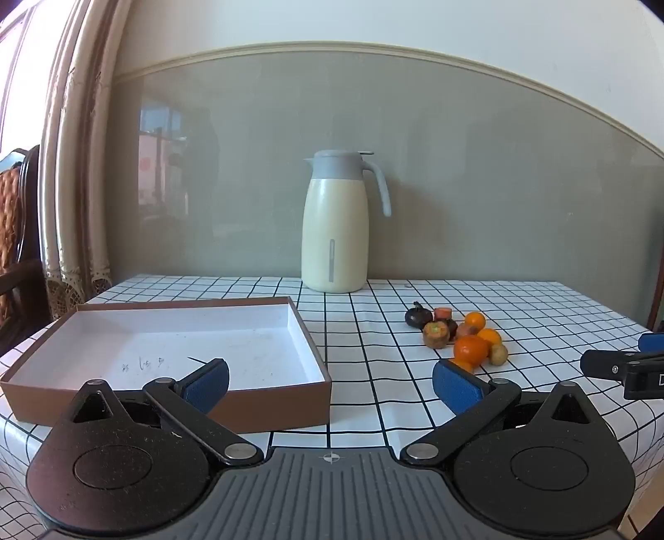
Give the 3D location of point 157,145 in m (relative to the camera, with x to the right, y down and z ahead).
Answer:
(-0.437, -0.357, 0.633)

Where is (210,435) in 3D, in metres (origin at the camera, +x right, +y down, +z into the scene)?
(-0.029, 0.036, 0.065)

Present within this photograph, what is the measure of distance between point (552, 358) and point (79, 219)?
1.00 meters

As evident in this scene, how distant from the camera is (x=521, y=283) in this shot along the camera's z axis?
2.346 ft

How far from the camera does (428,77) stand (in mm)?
605

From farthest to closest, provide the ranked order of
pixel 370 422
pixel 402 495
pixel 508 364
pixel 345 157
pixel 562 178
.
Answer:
pixel 562 178
pixel 345 157
pixel 508 364
pixel 370 422
pixel 402 495

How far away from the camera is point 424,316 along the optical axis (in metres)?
0.45

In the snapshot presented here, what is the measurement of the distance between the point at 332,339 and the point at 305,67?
616 millimetres

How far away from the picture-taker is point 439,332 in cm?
39.0

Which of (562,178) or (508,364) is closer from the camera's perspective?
(508,364)

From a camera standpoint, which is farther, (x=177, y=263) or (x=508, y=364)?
(x=177, y=263)

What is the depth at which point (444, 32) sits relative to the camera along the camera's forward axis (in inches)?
22.47

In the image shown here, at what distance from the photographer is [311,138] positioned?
64.8 centimetres

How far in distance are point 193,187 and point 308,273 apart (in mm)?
360

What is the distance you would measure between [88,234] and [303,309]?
0.59m

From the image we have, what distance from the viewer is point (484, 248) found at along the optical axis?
721mm

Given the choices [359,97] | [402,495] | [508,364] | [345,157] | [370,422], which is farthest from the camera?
[359,97]

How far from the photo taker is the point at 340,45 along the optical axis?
0.58 meters

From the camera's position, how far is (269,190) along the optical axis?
2.224 feet

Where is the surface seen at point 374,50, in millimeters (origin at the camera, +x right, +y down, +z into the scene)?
(103, -572, 585)

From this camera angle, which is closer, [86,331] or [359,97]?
[86,331]

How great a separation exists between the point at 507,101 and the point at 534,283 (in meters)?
0.50

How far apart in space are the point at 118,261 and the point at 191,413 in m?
0.84
